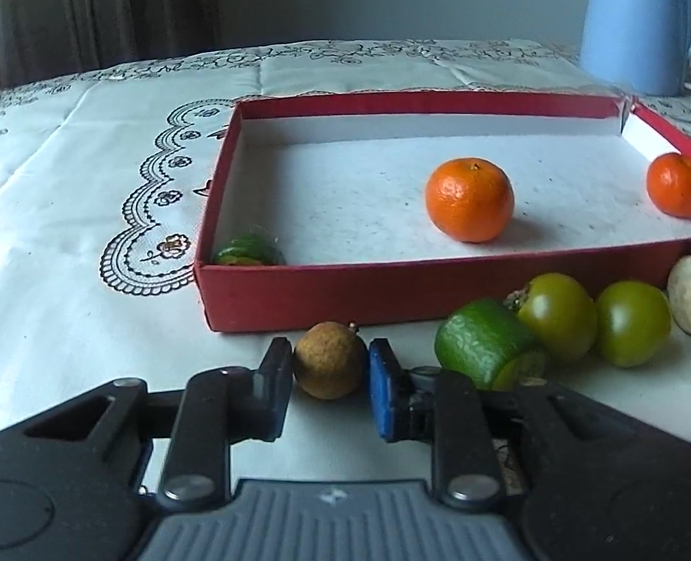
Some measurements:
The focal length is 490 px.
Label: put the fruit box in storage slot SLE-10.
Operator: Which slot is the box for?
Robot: The box should go in storage slot SLE-10.
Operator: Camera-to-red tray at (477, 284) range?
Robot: Looks like 181 mm.
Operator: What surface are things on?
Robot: A table with a patterned white tablecloth
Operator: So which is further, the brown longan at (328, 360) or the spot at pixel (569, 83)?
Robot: The spot at pixel (569, 83), it's more distant.
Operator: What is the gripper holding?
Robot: A small round brown fruit
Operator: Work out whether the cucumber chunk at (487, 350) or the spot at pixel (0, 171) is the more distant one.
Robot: That's the spot at pixel (0, 171).
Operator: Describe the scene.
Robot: A gripper holds a small round brown fruit in front of a shallow red box with a white interior. Two orange fruits and a green item are inside the box, while a green chunk, two round green fruits and a pale item sit in front of it. Everything is on a patterned white tablecloth, with a blue container in the background.
